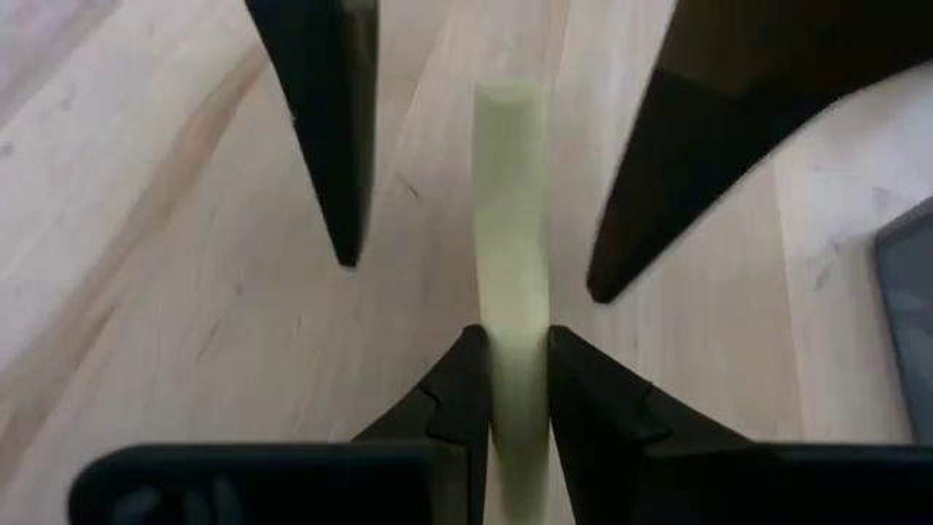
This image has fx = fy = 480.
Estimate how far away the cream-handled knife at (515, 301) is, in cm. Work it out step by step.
Real size ~ 1.6 cm
Endpoints: (479, 303), (548, 301)
Size in pixels = sqrt((548 - 479)**2 + (303 - 301)**2) = 69 px
Depth = focal length * real size / size in pixels = 480 * 1.6 / 69 = 11.1 cm
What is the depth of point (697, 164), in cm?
8.9
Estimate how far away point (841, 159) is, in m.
0.20
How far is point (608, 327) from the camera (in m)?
0.14
